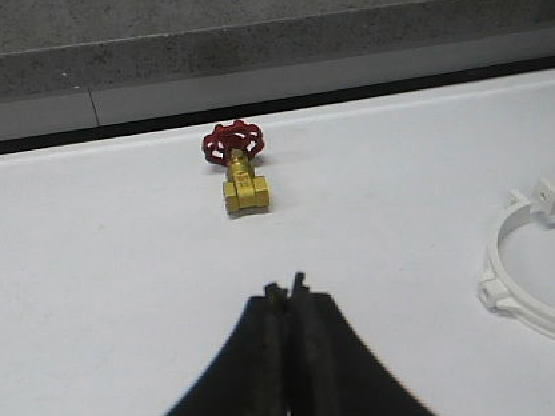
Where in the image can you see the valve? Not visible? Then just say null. (240, 171)
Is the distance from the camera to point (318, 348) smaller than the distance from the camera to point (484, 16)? yes
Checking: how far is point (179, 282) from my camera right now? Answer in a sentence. As far as I can tell, point (179, 282) is 470 millimetres from the camera.
